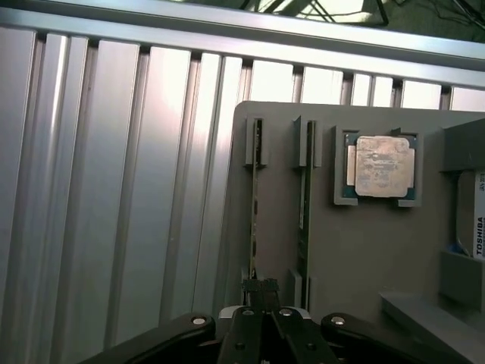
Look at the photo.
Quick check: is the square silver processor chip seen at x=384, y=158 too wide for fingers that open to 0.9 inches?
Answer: yes
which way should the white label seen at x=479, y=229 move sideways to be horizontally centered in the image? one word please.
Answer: left
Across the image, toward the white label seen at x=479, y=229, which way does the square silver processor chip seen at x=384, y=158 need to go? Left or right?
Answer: right
